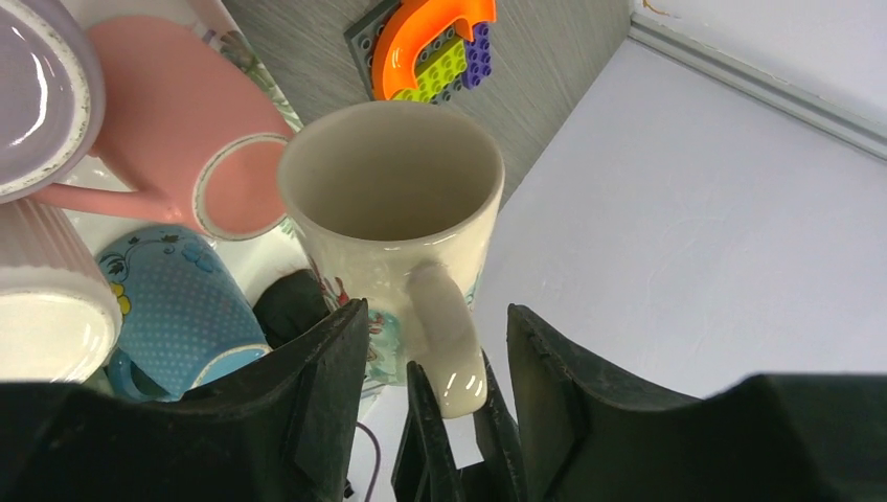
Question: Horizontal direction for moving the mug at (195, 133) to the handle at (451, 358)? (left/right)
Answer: right

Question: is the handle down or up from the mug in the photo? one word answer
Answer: down

